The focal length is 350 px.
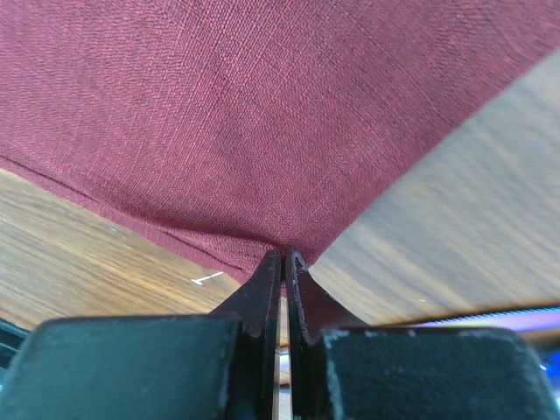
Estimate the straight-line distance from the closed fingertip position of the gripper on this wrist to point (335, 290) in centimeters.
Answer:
5.4

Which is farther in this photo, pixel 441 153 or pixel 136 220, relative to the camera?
pixel 136 220

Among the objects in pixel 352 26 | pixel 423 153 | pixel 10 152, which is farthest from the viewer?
pixel 10 152

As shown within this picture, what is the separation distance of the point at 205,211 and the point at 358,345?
0.144 m

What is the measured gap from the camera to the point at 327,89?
0.412ft

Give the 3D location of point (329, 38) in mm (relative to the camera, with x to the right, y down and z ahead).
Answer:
(14, -59, 115)

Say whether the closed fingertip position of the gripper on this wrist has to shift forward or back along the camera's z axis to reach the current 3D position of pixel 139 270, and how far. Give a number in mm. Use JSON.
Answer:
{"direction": "forward", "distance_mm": 54}

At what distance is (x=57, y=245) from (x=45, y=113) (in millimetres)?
87

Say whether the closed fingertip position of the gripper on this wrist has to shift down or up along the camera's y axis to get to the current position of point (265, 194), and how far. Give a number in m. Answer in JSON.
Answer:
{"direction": "up", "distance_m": 0.027}

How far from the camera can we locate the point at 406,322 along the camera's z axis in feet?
0.111

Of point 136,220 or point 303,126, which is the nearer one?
point 303,126

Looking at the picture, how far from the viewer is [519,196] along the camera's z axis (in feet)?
0.454

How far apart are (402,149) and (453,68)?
0.107 feet

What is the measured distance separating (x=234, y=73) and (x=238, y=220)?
0.069 meters

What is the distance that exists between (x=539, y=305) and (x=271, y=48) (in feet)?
0.593

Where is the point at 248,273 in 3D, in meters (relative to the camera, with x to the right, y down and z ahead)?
(-0.021, 0.031, 0.184)

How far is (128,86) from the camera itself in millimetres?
134

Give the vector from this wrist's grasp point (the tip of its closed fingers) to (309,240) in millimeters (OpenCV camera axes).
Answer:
(12, -6, 16)

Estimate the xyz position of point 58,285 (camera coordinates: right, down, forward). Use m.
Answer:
(-0.152, 0.047, 0.226)

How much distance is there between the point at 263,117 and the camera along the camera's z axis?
13.5cm

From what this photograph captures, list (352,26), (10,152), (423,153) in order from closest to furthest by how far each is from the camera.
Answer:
(352,26), (423,153), (10,152)

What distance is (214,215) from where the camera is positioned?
16.8cm

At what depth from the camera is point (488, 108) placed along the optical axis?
0.390 feet

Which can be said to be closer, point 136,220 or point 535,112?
point 535,112

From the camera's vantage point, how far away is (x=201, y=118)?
13.9 centimetres

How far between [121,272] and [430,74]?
0.635 feet

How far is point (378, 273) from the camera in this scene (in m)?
0.176
